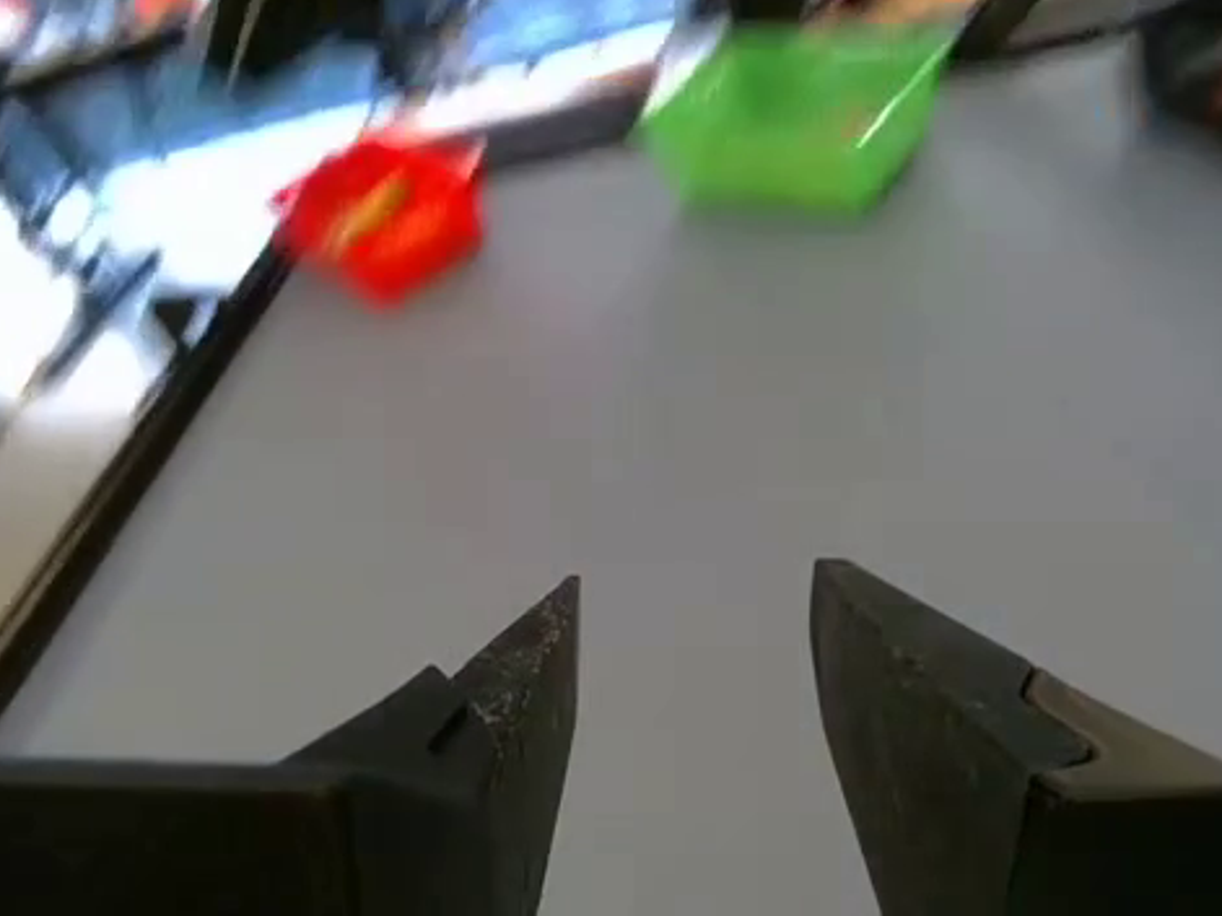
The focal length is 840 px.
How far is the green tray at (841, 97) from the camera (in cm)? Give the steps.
Real size ≈ 16.4 cm
Opposite edges: (647, 118), (927, 118)
Size in pixels = 927 - 647 = 280 px
Depth = focal length × real size / size in pixels = 840 × 16.4 / 280 = 49.2 cm
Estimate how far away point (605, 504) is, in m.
0.372
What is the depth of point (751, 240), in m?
0.487
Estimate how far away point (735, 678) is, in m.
0.296
